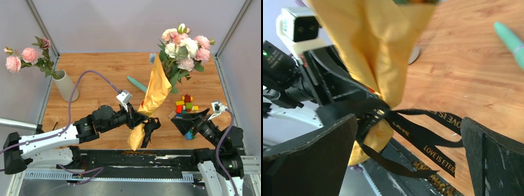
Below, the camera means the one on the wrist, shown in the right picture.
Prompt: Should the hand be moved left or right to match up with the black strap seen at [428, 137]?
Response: right

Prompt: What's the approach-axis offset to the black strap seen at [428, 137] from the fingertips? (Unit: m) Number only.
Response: 0.048

